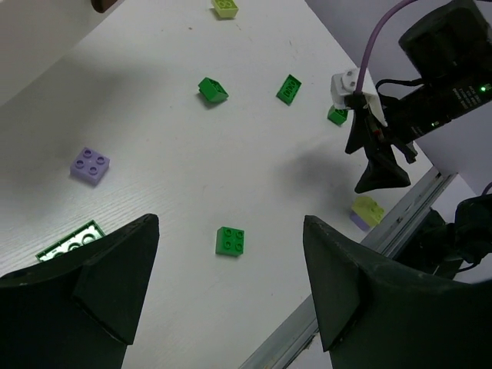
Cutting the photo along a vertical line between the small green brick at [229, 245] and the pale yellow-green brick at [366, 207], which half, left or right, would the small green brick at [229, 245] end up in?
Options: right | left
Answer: left
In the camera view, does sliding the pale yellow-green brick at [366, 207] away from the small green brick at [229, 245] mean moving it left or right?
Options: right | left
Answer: right
